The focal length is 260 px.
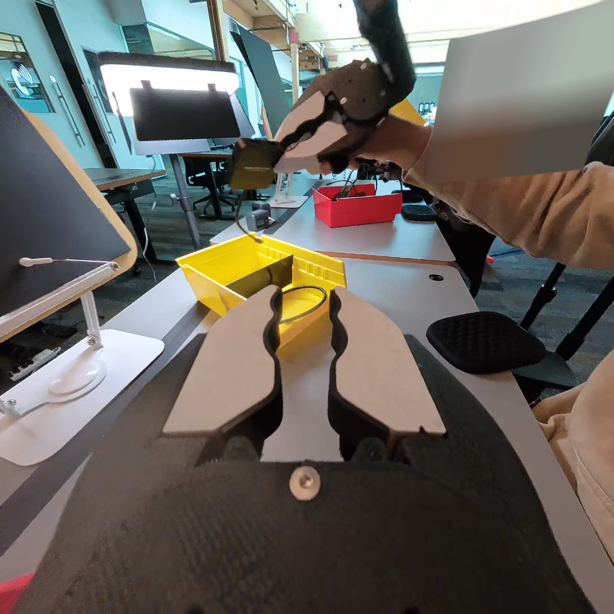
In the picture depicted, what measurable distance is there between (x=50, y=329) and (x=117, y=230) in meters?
1.708

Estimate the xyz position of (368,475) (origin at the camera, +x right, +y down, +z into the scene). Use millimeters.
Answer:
(12, 33, 51)

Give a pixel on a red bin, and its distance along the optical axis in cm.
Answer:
(357, 206), 90.9 cm

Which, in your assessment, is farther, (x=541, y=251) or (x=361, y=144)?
(x=541, y=251)

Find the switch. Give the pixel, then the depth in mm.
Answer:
(254, 164), 298 mm

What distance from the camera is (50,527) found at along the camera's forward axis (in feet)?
0.861

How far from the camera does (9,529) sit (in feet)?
0.860

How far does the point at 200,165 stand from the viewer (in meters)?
3.201

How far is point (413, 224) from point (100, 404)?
1.020m

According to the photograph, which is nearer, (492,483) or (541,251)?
(492,483)

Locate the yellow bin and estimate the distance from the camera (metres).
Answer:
(212,265), 0.600 metres

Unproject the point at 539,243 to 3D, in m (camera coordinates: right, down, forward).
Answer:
(0.346, -0.095, 0.384)

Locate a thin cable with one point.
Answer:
(237, 218)

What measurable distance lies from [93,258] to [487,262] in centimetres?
275.7

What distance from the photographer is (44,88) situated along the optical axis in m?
3.595

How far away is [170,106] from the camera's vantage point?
0.429m

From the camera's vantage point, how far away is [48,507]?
276mm

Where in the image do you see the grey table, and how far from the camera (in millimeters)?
(398, 299), 586 millimeters

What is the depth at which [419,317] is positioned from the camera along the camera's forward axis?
1.740 ft

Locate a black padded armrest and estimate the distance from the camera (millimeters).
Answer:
(485,342), 440 millimeters

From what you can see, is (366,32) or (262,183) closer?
(366,32)

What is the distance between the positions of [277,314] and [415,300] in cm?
52.8

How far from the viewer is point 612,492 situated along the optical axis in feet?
0.831
